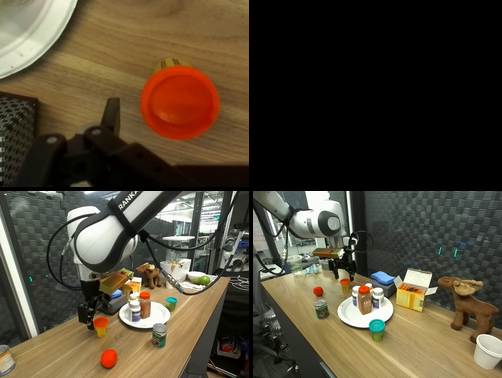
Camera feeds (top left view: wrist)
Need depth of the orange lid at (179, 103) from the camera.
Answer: ~16.4 cm
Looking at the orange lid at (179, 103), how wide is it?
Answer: ~5.2 cm
